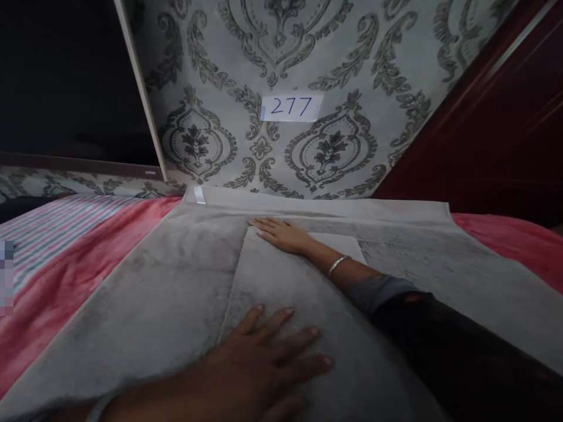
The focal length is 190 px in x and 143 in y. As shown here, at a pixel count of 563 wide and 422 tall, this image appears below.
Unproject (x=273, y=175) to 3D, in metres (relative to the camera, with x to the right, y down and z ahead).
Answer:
(-0.027, -0.138, 0.564)

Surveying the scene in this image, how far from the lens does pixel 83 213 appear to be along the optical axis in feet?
1.387

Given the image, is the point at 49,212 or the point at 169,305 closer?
the point at 169,305

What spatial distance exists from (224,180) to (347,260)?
41.8cm

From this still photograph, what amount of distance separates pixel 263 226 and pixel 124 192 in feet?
1.714

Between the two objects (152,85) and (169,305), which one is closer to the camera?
(169,305)

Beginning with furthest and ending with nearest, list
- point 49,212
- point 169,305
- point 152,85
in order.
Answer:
point 49,212
point 152,85
point 169,305

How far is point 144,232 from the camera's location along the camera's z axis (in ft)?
1.262

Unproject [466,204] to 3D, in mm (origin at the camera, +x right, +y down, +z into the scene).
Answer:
(510, -24, 693)

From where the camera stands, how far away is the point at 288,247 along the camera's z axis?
1.303 feet

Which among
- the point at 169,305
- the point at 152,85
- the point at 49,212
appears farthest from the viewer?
the point at 49,212

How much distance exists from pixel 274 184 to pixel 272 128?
0.200 meters

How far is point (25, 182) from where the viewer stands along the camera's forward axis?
472 millimetres

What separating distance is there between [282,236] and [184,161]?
38.3 cm

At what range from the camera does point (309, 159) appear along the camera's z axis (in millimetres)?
541

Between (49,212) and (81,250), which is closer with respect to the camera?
(81,250)

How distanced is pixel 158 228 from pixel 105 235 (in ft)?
0.369

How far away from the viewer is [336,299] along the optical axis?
335mm

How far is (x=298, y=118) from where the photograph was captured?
45.7 cm

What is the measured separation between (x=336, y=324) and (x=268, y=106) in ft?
1.795

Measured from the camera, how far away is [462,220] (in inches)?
27.28

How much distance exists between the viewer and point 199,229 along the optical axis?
1.408 feet

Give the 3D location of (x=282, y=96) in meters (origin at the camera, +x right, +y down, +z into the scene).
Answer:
(-0.003, -0.321, 0.419)
